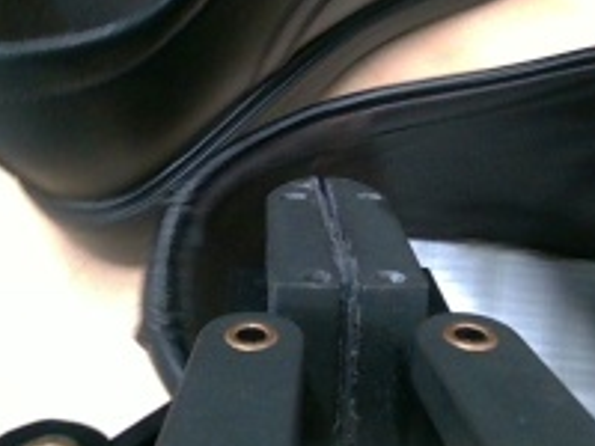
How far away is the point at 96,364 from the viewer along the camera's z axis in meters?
0.208

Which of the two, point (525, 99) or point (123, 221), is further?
point (123, 221)

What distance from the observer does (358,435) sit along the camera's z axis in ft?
0.280

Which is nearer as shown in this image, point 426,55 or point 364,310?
point 364,310

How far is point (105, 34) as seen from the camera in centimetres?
14.3

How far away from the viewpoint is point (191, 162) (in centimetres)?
18.6

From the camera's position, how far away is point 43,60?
5.64 inches

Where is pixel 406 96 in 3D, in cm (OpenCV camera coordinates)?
(2.7, -3.1, 16.0)

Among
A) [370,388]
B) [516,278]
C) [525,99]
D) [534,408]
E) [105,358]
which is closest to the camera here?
[534,408]

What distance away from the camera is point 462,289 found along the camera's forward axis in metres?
0.180

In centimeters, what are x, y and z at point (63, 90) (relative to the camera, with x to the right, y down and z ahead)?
(-5.6, -3.2, 15.1)

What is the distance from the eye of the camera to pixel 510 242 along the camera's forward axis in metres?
0.177

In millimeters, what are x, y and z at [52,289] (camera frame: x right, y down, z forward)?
(-87, 24, 225)

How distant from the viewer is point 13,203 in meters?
0.247

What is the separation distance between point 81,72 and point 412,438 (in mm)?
112

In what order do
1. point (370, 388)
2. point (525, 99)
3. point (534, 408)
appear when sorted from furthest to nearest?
point (525, 99)
point (370, 388)
point (534, 408)

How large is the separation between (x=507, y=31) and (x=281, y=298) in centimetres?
15.9

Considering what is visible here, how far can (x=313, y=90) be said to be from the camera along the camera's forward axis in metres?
0.202

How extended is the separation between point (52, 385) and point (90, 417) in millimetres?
20

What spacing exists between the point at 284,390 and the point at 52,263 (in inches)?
7.36

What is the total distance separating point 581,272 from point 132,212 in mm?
124
